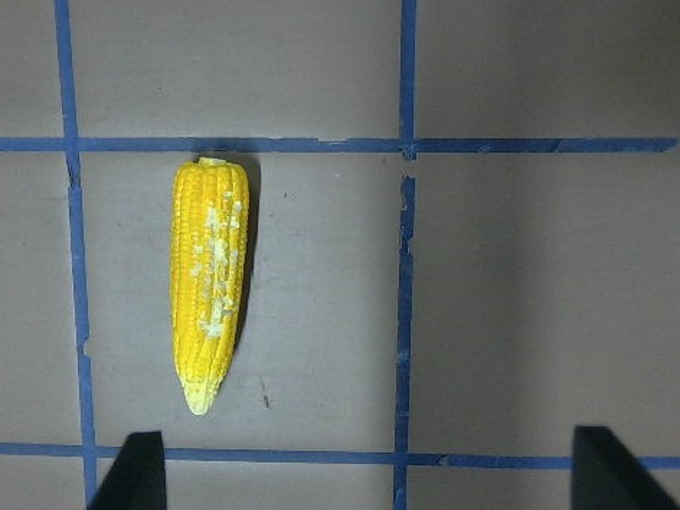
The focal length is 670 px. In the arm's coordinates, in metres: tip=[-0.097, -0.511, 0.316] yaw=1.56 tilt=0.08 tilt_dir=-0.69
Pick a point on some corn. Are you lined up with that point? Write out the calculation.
Corn: pixel (209, 189)
Spot straight below the gripper: (349, 211)
Offset right in the picture ≈ -0.092 m
Offset up in the picture ≈ 0.022 m
Picture right, in the arm's axes = (cos(yaw), sin(yaw)) = (cos(1.56), sin(1.56)) = (0.011, 1.000)
Picture up, in the arm's axes = (-sin(yaw), cos(yaw)) = (-1.000, 0.011)
Move = offset right × picture right + offset up × picture up = -0.092 × (0.011, 1.000) + 0.022 × (-1.000, 0.011) = (-0.023, -0.092) m
Target = tip + move = (-0.097, -0.511) + (-0.023, -0.092) = (-0.120, -0.603) m
Distance to move = √((-0.023)² + (-0.092)²) = 0.095 m
Lined up (within 0.02 m)? 0.095 ≥ 0.02, so no
